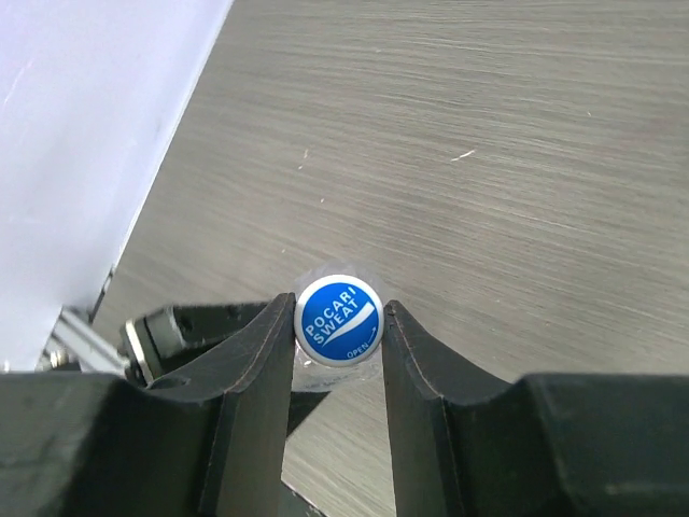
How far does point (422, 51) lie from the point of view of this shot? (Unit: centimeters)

46 centimeters

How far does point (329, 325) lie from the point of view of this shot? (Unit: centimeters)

13 centimeters

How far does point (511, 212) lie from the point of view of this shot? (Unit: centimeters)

38 centimeters

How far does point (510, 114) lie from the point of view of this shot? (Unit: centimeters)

40 centimeters

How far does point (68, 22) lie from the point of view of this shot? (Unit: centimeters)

52 centimeters

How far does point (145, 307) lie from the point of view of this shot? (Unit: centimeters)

57 centimeters

